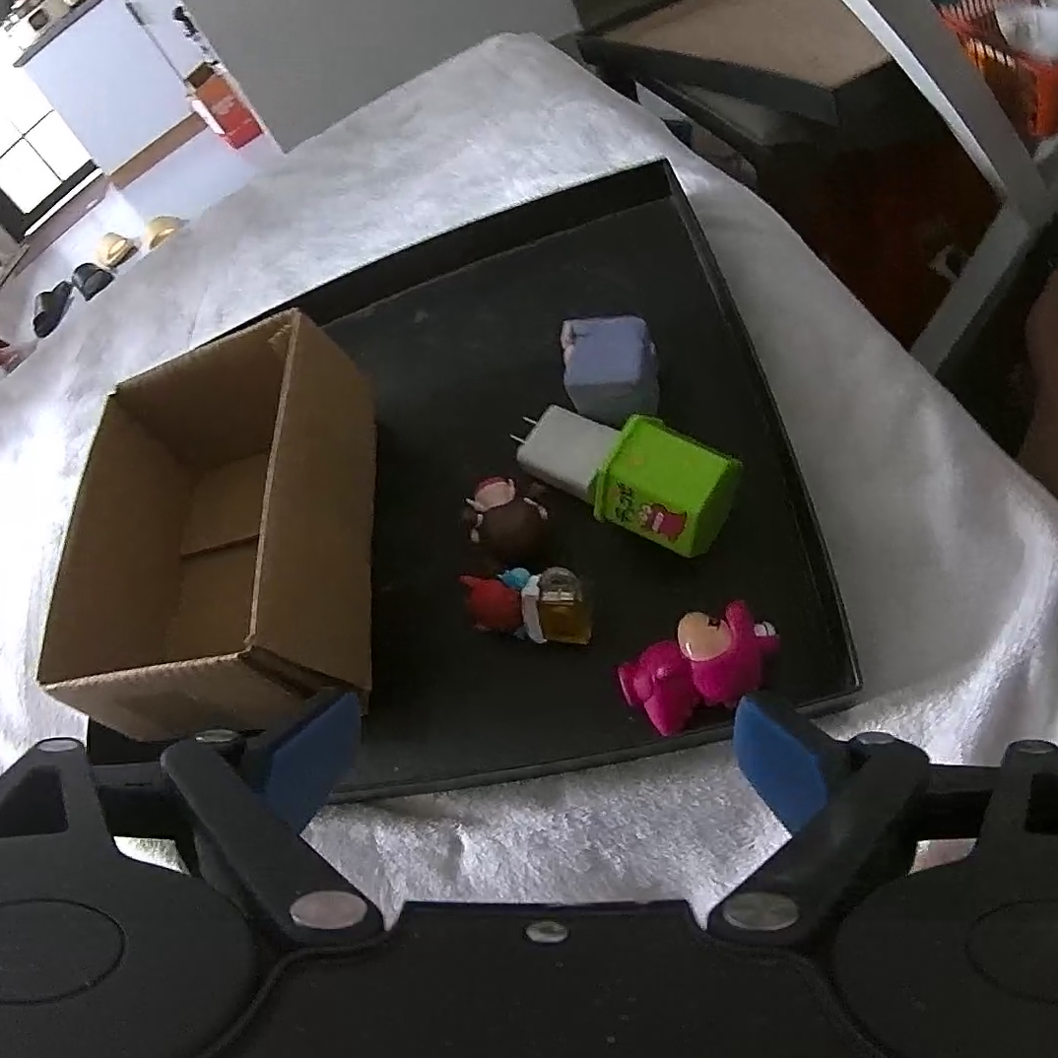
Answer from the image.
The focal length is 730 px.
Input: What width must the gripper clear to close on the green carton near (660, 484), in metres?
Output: 0.055
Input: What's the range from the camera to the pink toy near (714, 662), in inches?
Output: 10.2
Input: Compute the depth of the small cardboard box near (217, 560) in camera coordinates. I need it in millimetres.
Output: 389
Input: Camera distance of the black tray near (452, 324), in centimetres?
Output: 43.1
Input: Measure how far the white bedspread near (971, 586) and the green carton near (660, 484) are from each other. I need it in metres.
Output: 0.134
